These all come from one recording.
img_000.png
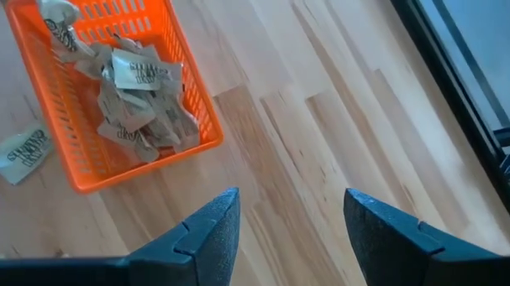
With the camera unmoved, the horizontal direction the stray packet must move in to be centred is right.
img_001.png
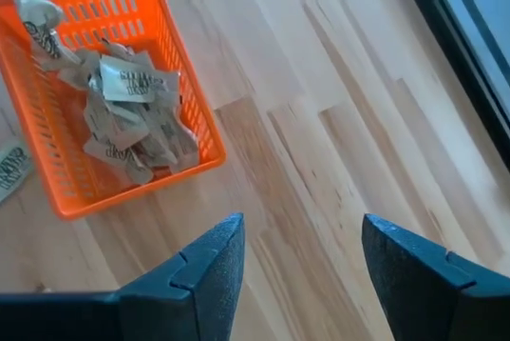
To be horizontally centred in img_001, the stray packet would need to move right.
